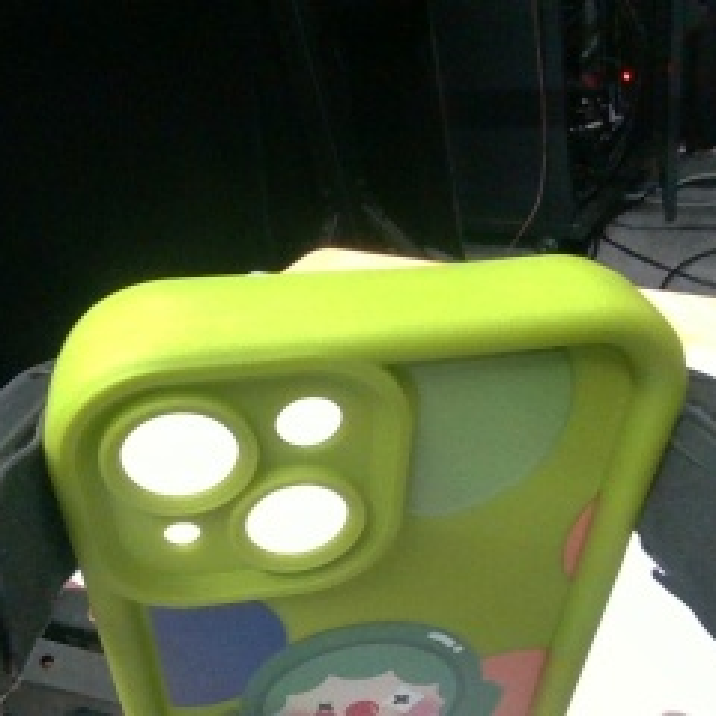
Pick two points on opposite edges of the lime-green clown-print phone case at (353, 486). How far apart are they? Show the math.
True size ≈ 7.3 cm
Edges: (55, 486), (648, 486)
Size in the image = 648 - 55 = 593 px
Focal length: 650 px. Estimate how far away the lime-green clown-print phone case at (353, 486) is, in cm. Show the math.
Depth = focal length * true size / size in the image = 650 * 7.3 / 593 = 8.0 cm
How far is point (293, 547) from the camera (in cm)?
8.1
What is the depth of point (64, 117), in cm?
110.3
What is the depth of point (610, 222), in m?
1.792
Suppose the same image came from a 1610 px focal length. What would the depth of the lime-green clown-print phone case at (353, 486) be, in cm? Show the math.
Depth = focal length * true size / size in the image = 1610 * 7.3 / 593 = 19.8 cm
